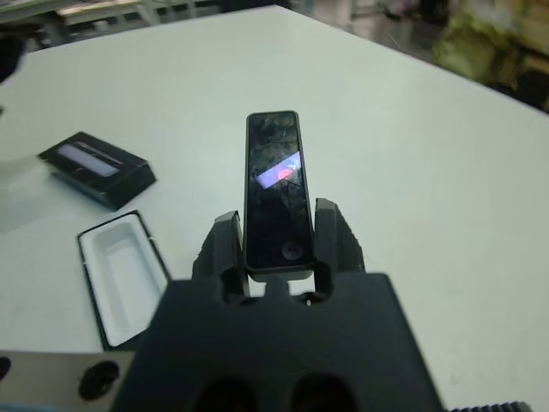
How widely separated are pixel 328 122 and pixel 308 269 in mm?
308

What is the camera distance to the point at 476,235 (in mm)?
232

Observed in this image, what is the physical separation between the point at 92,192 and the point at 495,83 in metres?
2.683

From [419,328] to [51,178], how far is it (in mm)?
381

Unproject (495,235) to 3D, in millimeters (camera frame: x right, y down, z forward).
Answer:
(195, 14, 232)

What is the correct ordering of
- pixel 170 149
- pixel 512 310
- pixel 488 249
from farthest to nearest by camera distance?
pixel 170 149 > pixel 488 249 > pixel 512 310

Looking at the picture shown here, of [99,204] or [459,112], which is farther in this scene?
[459,112]

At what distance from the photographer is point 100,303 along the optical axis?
0.540ft

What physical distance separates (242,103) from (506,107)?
0.416 meters

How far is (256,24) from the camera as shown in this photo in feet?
2.202

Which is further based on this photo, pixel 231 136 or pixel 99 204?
pixel 231 136

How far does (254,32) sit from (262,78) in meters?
0.281

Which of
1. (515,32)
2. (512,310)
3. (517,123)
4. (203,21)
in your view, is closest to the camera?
(512,310)

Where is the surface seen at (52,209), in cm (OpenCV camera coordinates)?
(-22.4, -1.1, 24.4)

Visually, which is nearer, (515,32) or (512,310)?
(512,310)

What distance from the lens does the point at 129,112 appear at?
0.365 m

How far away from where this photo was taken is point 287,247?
0.097 metres

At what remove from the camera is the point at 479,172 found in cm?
29.1

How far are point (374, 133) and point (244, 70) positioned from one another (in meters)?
0.282

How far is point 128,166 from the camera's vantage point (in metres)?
0.247

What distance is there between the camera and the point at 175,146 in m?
0.313

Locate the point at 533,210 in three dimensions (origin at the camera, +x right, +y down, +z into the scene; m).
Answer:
(0.254, -0.010, 0.254)

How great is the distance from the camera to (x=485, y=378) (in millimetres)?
158
